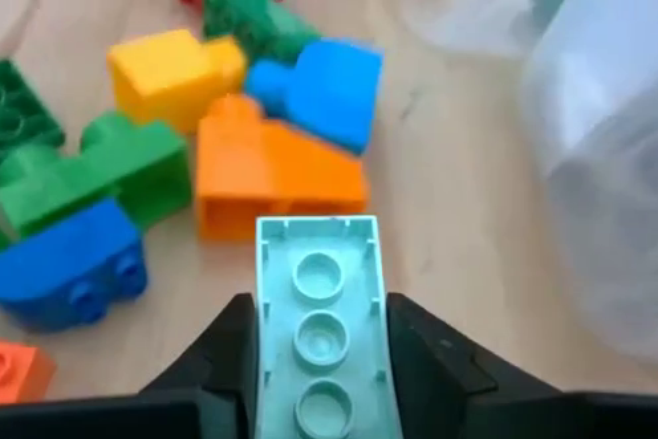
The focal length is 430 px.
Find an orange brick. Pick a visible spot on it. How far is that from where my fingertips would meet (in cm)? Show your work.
Where the fingertips would meet: pixel (319, 313), depth ≈ 10.9 cm
Orange brick: pixel (271, 173), depth ≈ 16.0 cm
Ahead = object depth − fingertip depth = 16.0 − 10.9 = 5.1 cm
Right of the fingertips ≈ -1.3 cm
Down from the fingertips ≈ -4.4 cm
Straight-line distance = √(ahead² + right² + down²) = √(5.1² + (-1.3)² + (-4.4)²) = 6.9 cm
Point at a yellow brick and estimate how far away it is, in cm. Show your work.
Pixel: (174, 73)
Opposite edges: (114, 95), (244, 69)
Apparent size = √((244 − 114)² + (95 − 69)²) = 133 px
Real size ≈ 5.8 cm
Depth = focal length × real size ÷ apparent size = 430 × 5.8 ÷ 133 = 18.8 cm
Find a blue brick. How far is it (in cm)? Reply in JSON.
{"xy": [327, 419], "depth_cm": 8.9}
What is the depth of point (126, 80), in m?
0.171
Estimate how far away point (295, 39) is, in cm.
19.9
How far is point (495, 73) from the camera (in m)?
0.265
